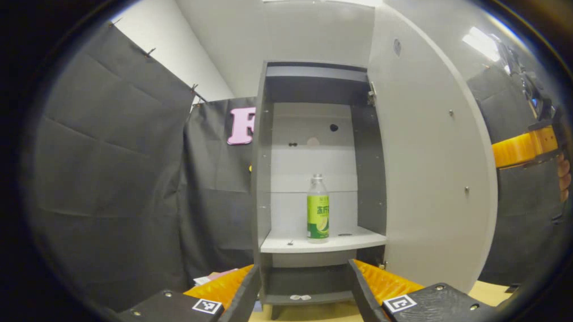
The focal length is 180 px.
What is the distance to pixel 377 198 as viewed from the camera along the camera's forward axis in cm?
52.2

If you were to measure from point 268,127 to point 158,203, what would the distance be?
2.730 feet

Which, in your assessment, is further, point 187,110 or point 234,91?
point 234,91

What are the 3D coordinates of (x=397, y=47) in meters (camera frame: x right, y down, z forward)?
(0.262, -0.327, 0.296)

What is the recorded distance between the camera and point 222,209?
3.318 ft

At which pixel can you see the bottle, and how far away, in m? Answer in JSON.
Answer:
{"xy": [318, 208], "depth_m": 0.471}

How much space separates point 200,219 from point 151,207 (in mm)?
326

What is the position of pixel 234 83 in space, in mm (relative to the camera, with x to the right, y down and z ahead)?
(-966, -1606, 2928)

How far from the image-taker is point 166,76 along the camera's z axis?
0.98 m

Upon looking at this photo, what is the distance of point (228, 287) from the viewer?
0.307 feet

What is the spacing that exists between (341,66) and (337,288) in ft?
2.85

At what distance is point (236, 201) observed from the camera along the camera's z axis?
1.03 metres

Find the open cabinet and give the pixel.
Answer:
(262, 162)

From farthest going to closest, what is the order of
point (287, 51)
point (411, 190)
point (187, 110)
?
point (287, 51) → point (187, 110) → point (411, 190)

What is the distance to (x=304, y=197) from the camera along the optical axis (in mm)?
717

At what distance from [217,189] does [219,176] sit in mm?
98

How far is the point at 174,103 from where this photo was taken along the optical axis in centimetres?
110.4

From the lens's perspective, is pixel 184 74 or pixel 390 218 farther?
pixel 184 74

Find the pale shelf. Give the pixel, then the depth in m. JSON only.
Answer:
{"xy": [322, 242], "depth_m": 0.452}

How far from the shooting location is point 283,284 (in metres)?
0.47
